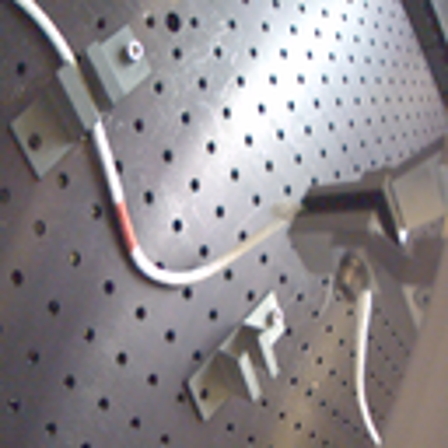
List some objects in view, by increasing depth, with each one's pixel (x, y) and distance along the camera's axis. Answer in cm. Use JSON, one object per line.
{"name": "gray metal bracket", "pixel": [47, 131], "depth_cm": 18.6}
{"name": "metal screw", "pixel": [134, 47], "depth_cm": 20.7}
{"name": "white cable", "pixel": [166, 278], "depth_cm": 22.8}
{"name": "gray metal bracket", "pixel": [232, 369], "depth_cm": 24.4}
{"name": "metal screw", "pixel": [274, 316], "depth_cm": 28.1}

